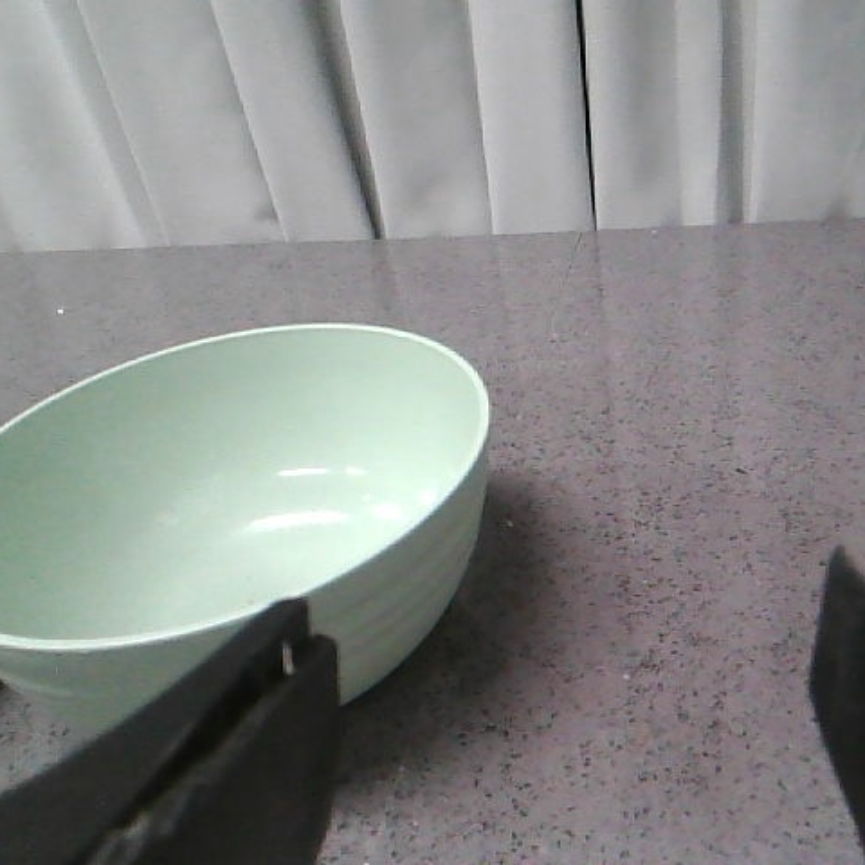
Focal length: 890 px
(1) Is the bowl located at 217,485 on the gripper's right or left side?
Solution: left
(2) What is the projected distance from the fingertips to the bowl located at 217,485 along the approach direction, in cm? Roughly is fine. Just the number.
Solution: 27
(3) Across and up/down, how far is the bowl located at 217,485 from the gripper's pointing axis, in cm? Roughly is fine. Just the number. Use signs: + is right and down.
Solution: (-16, 10)
